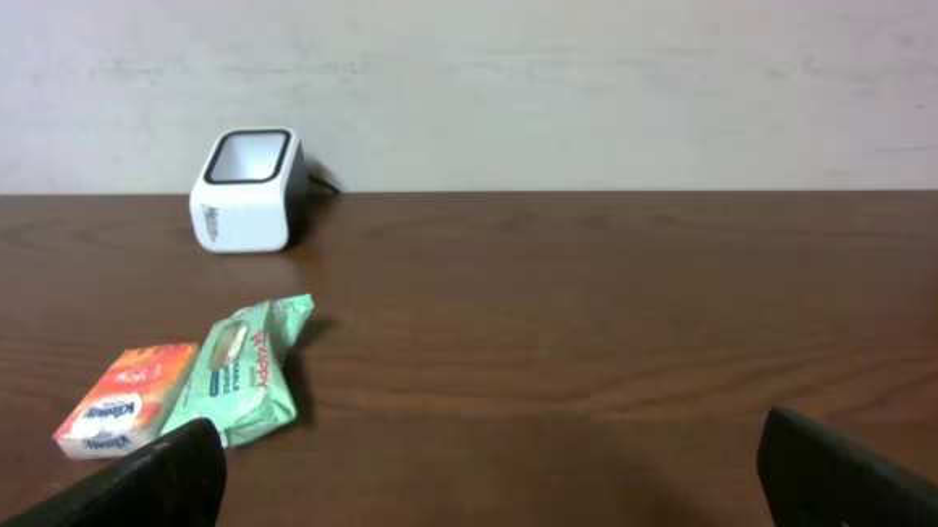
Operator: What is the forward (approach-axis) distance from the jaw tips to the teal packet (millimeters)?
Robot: 165mm
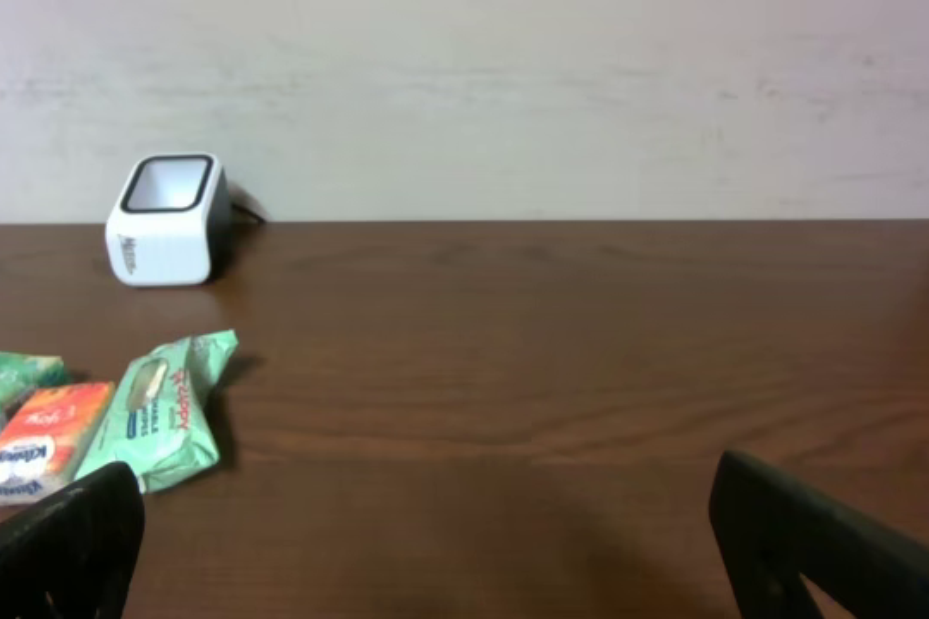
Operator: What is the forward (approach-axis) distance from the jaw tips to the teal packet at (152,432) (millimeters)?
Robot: 165mm
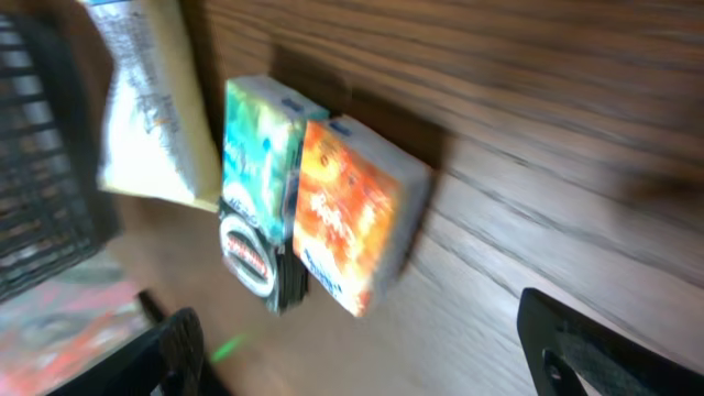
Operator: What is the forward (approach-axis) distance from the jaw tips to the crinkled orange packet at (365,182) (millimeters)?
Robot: 51mm
